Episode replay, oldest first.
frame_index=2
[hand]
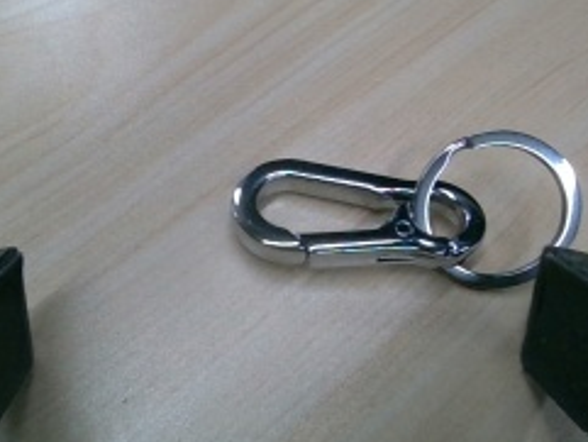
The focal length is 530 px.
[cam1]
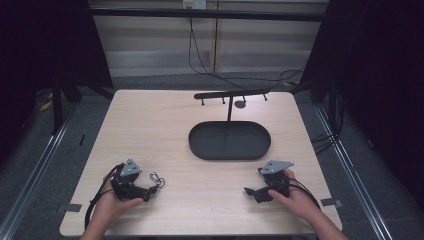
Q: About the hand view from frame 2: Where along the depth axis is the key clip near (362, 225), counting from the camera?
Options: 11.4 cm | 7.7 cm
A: 11.4 cm
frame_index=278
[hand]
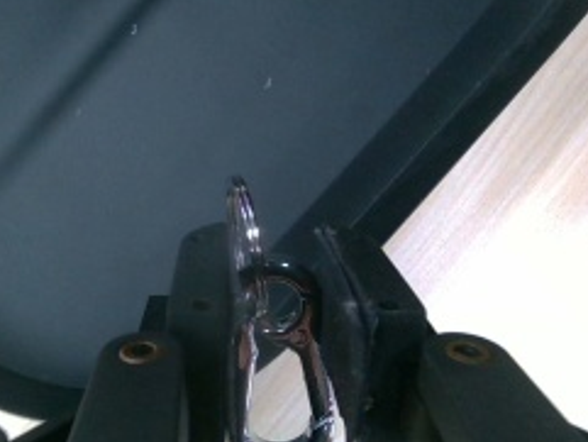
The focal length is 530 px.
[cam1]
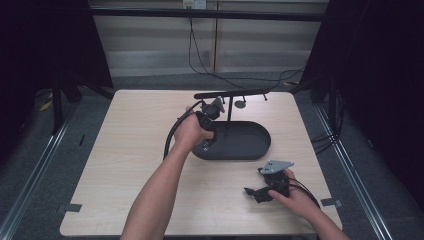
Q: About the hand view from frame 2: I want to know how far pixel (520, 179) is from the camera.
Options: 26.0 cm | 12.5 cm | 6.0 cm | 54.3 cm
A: 12.5 cm
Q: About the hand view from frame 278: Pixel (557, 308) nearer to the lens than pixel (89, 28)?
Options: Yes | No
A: No
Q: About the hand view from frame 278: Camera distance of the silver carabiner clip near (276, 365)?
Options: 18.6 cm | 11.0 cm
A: 18.6 cm
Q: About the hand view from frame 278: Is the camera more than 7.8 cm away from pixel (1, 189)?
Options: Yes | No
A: Yes
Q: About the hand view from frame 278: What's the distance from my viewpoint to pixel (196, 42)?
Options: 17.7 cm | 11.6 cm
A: 17.7 cm
